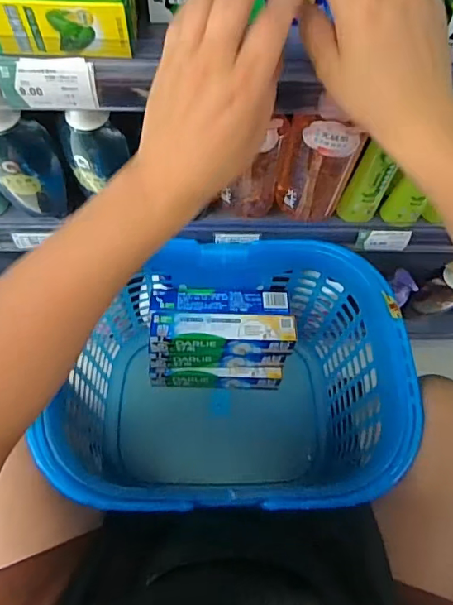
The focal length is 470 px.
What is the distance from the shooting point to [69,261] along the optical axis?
0.911 feet

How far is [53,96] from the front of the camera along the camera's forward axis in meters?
0.362

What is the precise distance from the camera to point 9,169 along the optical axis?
488 mm

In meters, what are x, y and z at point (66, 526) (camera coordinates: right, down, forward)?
(-0.166, 0.230, 0.512)

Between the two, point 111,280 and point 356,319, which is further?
point 356,319

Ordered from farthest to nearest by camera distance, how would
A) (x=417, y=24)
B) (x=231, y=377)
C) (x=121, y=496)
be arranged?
(x=231, y=377) > (x=121, y=496) > (x=417, y=24)

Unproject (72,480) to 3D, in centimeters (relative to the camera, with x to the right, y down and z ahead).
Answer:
(-15.0, 17.1, 47.6)

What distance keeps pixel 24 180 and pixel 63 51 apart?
0.666 feet

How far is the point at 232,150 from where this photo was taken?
10.88 inches

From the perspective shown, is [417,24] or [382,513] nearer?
[417,24]

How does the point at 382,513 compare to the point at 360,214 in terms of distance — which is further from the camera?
the point at 360,214

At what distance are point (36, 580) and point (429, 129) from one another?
1.719ft

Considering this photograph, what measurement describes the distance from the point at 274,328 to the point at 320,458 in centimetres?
21.3

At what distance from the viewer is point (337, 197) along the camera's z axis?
573mm

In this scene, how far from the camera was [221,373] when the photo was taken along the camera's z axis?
2.375 ft

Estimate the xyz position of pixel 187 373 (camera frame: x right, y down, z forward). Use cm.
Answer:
(-5.9, 10.5, 72.4)

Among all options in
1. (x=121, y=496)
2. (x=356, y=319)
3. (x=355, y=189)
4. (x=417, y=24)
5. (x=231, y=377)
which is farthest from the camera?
(x=231, y=377)

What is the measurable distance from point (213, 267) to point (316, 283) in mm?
147

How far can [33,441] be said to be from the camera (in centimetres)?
47.9

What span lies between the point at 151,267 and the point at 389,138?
41.6cm

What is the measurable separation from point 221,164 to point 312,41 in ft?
0.332

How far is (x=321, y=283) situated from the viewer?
0.659 metres

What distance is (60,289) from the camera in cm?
27.8
